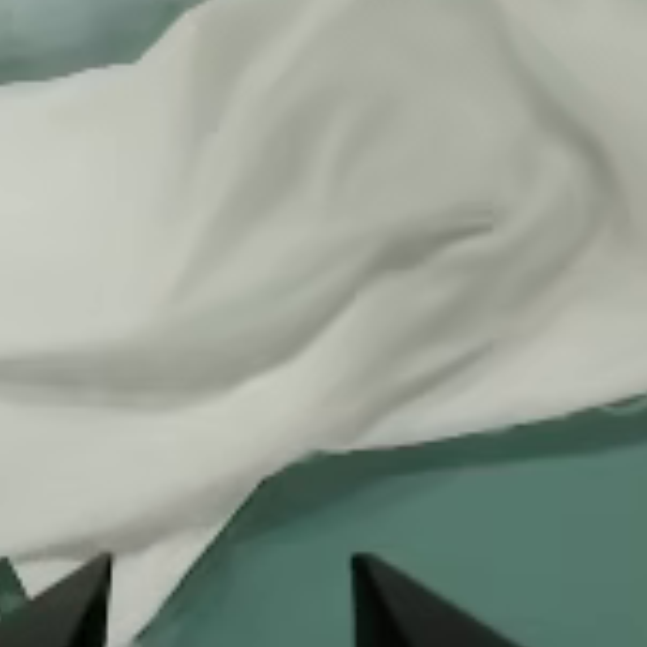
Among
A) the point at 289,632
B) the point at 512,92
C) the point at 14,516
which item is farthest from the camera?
the point at 14,516

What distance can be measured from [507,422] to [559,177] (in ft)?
0.207

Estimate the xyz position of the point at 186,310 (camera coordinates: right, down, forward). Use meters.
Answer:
(-0.046, -0.004, 0.331)

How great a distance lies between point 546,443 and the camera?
25.5 centimetres

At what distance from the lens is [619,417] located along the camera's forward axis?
242 millimetres

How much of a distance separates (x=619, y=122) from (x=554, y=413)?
71mm

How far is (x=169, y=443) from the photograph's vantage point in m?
0.340

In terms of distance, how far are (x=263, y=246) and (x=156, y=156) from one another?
5.4 centimetres

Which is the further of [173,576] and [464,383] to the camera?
[173,576]

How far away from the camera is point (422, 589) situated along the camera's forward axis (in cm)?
17.6

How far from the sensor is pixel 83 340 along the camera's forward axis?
14.15 inches

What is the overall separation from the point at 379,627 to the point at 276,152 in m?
0.165

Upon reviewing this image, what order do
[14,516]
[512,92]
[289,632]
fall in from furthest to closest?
1. [14,516]
2. [289,632]
3. [512,92]

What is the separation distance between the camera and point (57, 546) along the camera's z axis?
15.10 inches

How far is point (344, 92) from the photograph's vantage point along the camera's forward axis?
28.0cm

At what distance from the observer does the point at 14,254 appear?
381mm

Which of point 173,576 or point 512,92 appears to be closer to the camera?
point 512,92

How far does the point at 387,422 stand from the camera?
0.285 metres

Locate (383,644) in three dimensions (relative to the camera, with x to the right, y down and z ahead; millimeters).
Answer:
(11, 57, 171)

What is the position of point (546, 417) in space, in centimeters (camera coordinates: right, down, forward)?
(5.6, 2.4, 25.4)

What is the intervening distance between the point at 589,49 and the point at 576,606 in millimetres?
136

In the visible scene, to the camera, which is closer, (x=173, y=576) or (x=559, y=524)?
(x=559, y=524)

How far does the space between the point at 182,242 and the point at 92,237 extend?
0.045m
